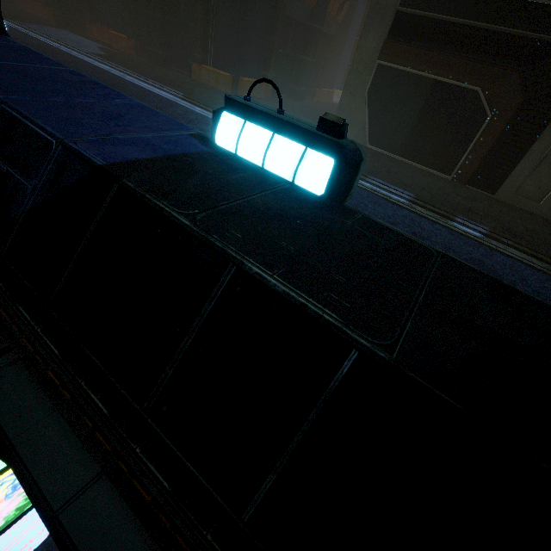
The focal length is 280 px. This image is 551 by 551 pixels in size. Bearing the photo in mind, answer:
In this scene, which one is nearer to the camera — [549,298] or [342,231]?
[342,231]

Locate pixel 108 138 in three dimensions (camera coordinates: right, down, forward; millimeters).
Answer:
(-1248, -1023, 2053)

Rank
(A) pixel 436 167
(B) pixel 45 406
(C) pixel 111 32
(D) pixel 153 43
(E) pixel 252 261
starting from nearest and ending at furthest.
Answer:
(E) pixel 252 261
(B) pixel 45 406
(A) pixel 436 167
(D) pixel 153 43
(C) pixel 111 32

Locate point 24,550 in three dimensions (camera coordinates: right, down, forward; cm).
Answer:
(-545, 597, 598)

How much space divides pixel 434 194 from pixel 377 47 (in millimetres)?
7187

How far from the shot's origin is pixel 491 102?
10.5m

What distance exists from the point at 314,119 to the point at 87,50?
14.4m

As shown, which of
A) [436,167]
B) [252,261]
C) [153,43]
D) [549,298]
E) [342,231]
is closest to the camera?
[252,261]

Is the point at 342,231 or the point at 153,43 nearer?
the point at 342,231

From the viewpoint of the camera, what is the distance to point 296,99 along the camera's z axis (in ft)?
65.9

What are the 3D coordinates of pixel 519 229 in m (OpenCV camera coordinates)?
(8.00, -1.51, 9.03)

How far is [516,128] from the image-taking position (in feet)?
34.1

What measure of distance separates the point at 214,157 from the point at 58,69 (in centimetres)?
283

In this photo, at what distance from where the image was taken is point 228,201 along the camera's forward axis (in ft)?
5.65

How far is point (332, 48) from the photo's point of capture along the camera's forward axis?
2116 centimetres

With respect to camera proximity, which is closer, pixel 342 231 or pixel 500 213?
pixel 342 231

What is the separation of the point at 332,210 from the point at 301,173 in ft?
1.14

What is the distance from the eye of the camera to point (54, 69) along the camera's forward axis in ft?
10.7

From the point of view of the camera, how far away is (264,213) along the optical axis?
170cm

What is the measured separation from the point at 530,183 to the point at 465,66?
5147 mm

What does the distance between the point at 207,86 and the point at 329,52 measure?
10949mm

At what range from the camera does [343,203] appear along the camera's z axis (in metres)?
2.12

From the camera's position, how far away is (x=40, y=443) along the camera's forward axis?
2.33 metres
